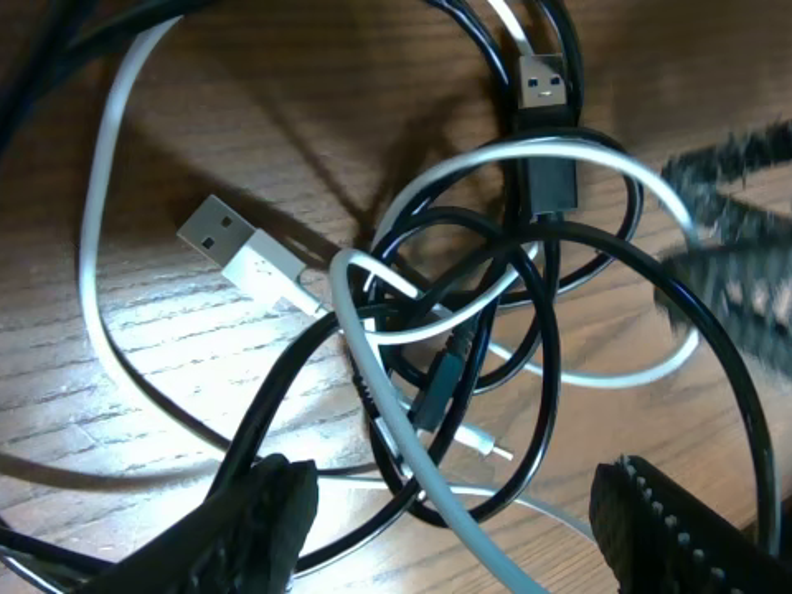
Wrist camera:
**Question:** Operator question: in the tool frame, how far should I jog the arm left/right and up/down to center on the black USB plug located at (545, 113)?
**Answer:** Right: 1.0 in, up: 2.1 in.

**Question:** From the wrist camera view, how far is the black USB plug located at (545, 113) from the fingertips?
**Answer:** 4.0 in.

